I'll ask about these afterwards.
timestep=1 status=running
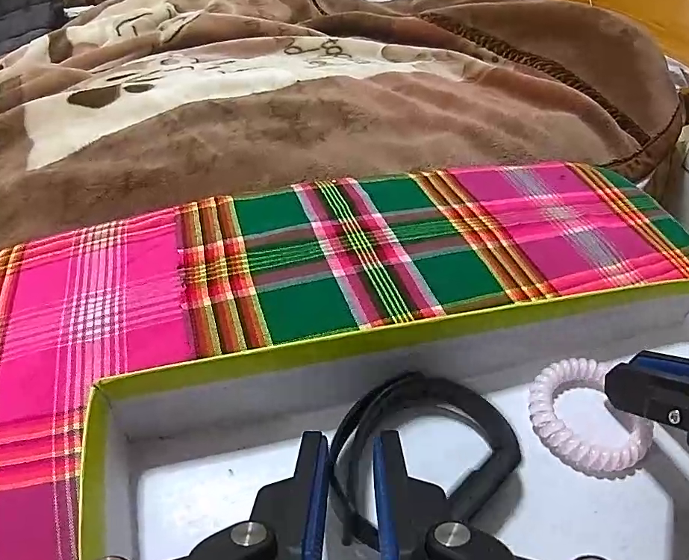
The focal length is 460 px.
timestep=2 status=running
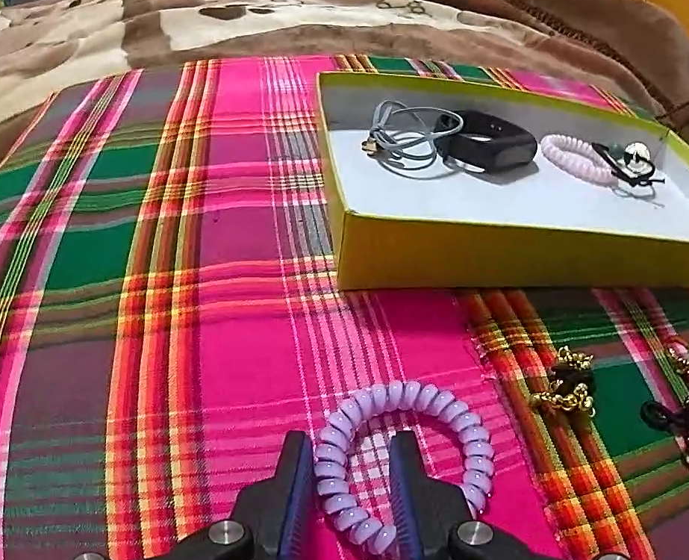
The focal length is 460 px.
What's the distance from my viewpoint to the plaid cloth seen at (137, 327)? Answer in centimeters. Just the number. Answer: 15.1
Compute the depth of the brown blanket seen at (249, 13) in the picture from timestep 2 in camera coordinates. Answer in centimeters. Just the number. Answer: 66.1
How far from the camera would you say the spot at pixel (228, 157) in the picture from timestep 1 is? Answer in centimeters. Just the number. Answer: 42.8
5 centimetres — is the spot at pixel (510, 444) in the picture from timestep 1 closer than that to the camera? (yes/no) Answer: no
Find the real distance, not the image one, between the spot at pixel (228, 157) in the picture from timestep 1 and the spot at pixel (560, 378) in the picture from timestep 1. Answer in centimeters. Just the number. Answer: 36.6
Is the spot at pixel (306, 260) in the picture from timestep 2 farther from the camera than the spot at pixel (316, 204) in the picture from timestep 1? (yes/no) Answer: no
